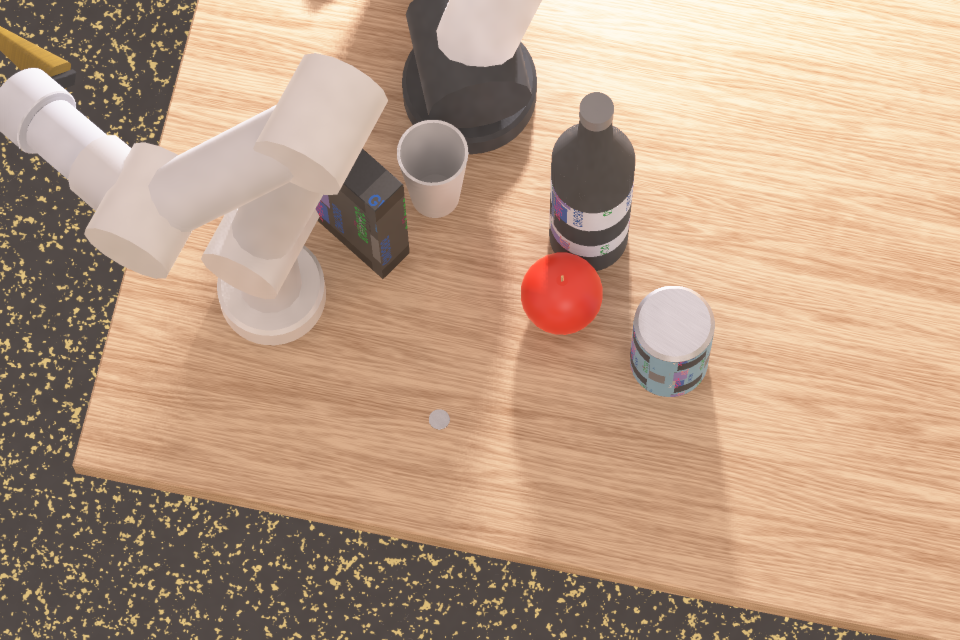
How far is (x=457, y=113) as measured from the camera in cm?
282.6

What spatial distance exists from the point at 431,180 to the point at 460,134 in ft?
0.348

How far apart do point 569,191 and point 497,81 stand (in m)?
0.152

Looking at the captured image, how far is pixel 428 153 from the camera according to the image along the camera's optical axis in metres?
2.852

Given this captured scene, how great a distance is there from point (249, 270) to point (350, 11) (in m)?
0.397

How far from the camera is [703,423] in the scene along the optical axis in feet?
9.211

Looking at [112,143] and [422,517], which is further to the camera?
[422,517]

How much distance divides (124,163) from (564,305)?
1.658ft

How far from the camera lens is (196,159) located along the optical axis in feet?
7.889

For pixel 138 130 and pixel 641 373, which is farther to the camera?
pixel 138 130

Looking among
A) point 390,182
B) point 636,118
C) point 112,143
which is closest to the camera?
point 112,143

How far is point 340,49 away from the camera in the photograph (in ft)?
9.652

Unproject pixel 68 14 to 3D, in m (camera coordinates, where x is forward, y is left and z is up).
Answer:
(3.857, 0.530, 0.394)

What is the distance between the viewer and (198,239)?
9.435 feet

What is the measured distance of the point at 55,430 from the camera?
3.667 meters

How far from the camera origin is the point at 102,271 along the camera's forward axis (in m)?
3.737

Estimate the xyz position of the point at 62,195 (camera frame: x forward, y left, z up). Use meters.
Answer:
(3.772, 0.526, 0.157)

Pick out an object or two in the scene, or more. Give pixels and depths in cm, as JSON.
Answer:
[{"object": "can", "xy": [671, 341], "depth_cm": 271.9}, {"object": "bottle", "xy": [592, 186], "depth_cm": 267.4}]
